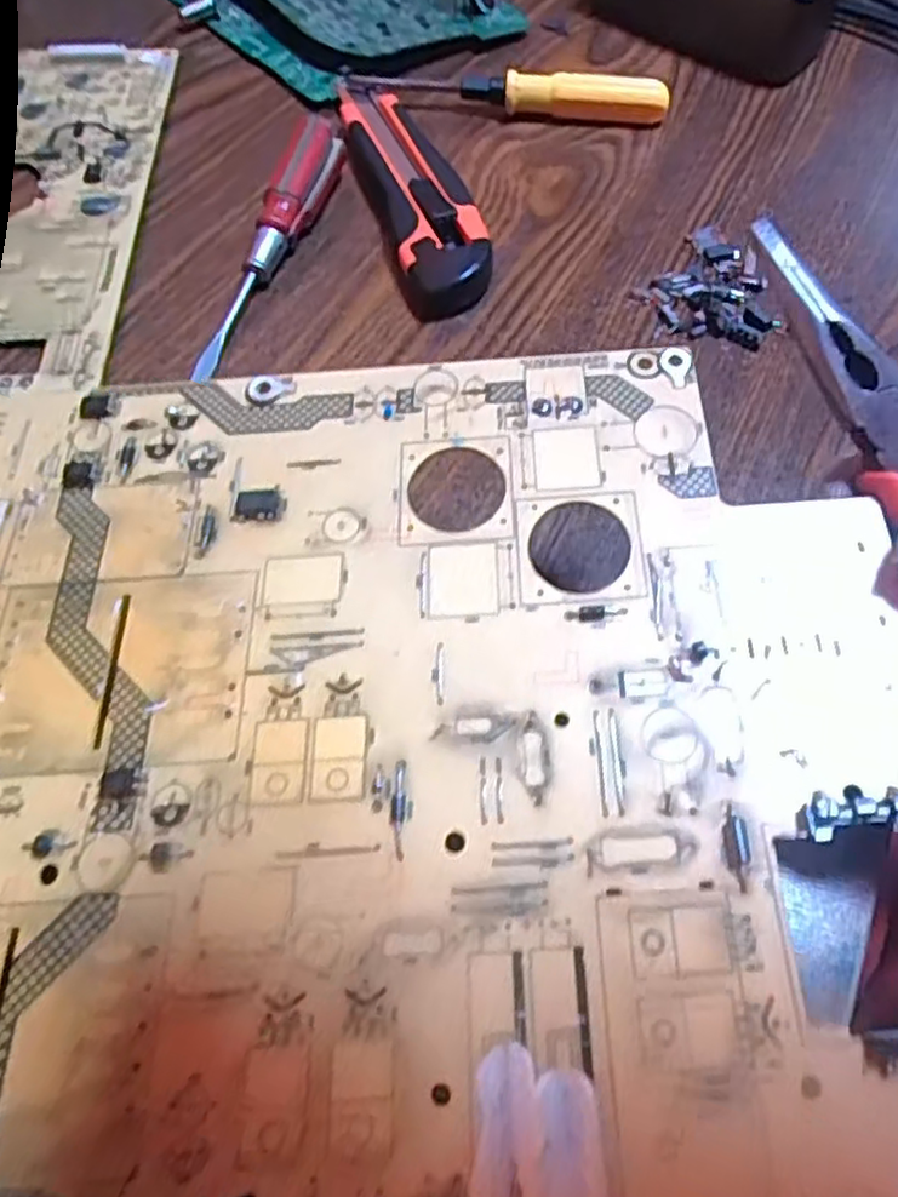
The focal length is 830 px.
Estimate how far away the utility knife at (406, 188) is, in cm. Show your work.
Edge pixels: (349, 84), (445, 320)
True size across the view ≈ 11.6 cm
Apparent size = √((445 − 349)² + (320 − 84)²) = 255 px
Distance = focal length × true size / apparent size = 830 × 11.6 / 255 = 37.8 cm
